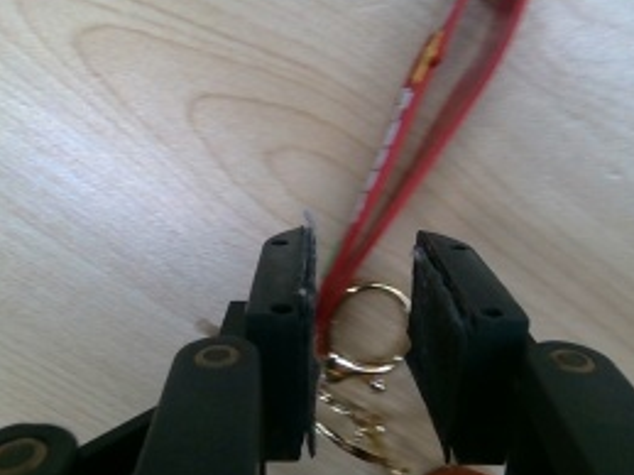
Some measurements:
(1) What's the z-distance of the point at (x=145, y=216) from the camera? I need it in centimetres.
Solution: 13.0 centimetres
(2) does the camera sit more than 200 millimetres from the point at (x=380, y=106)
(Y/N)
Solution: N
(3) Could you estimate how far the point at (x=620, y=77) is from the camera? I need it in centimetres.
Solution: 12.1 centimetres
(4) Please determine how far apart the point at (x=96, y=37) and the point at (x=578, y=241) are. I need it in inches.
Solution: 4.8 inches
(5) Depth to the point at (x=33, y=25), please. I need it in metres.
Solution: 0.123 metres
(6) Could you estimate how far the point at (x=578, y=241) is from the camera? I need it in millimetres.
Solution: 128 millimetres
